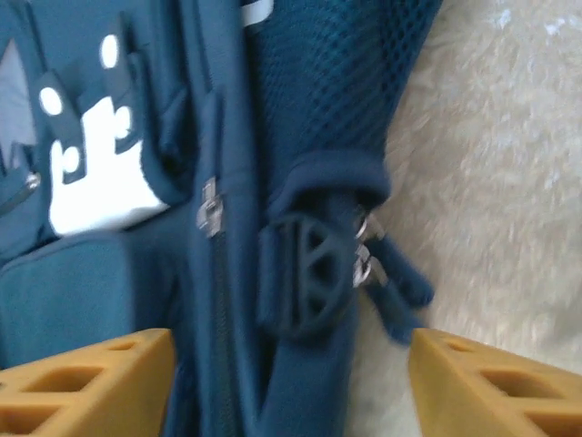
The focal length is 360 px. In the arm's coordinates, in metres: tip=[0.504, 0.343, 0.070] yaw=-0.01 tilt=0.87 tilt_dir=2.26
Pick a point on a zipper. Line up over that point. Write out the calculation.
Zipper: pixel (33, 179)
Going straight down, the gripper lands at: (372, 324)
Offset right in the image ≈ -0.209 m
Offset up in the image ≈ 0.077 m
Image right, in the arm's axes = (cos(yaw), sin(yaw)) = (cos(-0.01), sin(-0.01)) = (1.000, -0.010)
Image up, in the arm's axes = (-sin(yaw), cos(yaw)) = (0.010, 1.000)
Move = offset right · image right + offset up · image up = -0.209 · (1.000, -0.010) + 0.077 · (0.010, 1.000) = (-0.208, 0.079) m
New position = tip + move = (0.504, 0.343) + (-0.208, 0.079) = (0.296, 0.422) m
Distance to move = √((-0.208)² + 0.079²) = 0.222 m
Lined up before the move (within 0.02 m)? 0.222 ≥ 0.02, so no
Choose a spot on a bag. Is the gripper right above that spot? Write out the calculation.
Bag: pixel (122, 252)
Going straight down, the gripper lands at: (372, 324)
Offset right in the image ≈ -0.085 m
Offset up in the image ≈ 0.027 m
Image right, in the arm's axes = (cos(yaw), sin(yaw)) = (cos(-0.01), sin(-0.01)) = (1.000, -0.010)
Image up, in the arm's axes = (-sin(yaw), cos(yaw)) = (0.010, 1.000)
Move = offset right · image right + offset up · image up = -0.085 · (1.000, -0.010) + 0.027 · (0.010, 1.000) = (-0.085, 0.028) m
New position = tip + move = (0.504, 0.343) + (-0.085, 0.028) = (0.419, 0.371) m
Distance to move = √((-0.085)² + 0.028²) = 0.089 m
Lined up (within 0.02 m)? 0.089 ≥ 0.02, so no
